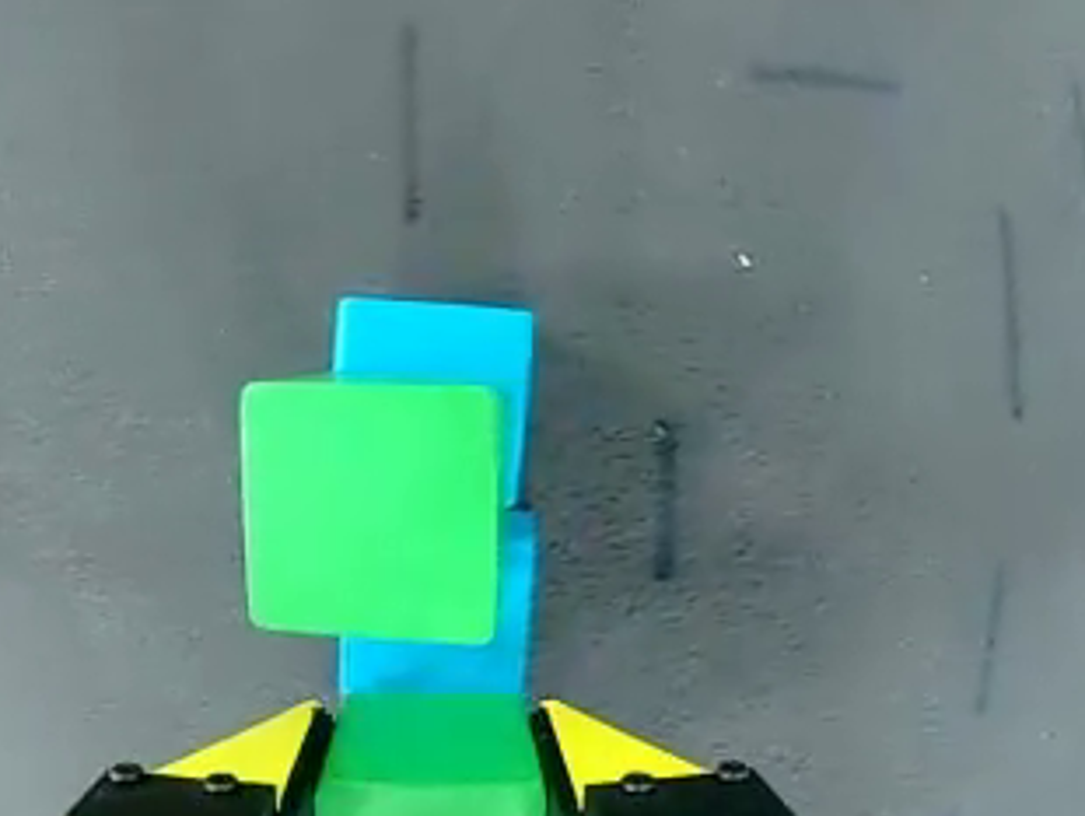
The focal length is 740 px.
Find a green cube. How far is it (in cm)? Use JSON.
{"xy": [369, 478], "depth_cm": 8.1}
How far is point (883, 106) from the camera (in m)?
0.122
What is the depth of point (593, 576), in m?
0.138
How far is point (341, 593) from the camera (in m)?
0.083
